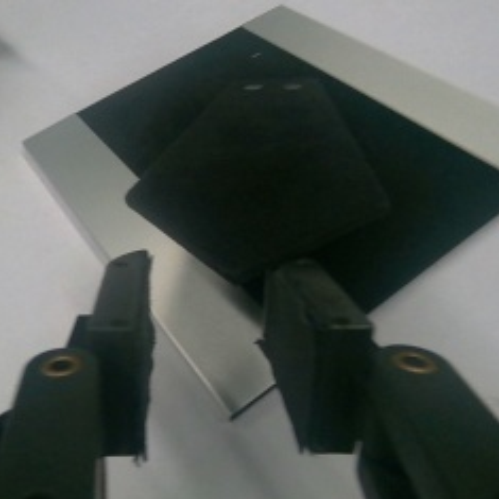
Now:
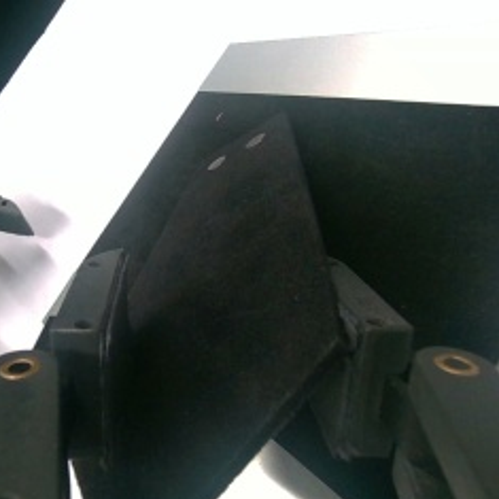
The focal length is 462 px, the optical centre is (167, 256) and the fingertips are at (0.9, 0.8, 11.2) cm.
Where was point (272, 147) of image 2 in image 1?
[311, 97]
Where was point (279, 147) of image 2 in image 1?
[318, 100]
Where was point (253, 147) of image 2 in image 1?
[290, 90]
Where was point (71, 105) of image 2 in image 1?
out of view
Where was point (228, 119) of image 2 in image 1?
[263, 61]
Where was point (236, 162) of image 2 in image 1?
[274, 94]
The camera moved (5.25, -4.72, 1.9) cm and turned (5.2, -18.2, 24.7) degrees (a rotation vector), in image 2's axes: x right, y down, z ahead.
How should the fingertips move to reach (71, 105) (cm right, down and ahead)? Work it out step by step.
In image 1: out of view, so can't triangulate
Estimated depth ≈ 32.7 cm
Right of the camera = (x − centre x) × depth / focal length = (71 − 167) × 32.7 / 462 = -6.8 cm
Down from the camera = (y − centre y) × depth / focal length = (105 − 256) × 32.7 / 462 = -10.7 cm
Offset = (right, down, depth) − fingertips = (-6.8, -10.7, 32.7) − (0.9, 0.8, 11.2) = (-7.7, -11.5, 21.5) cm
Is that point where the fingertips would close? no
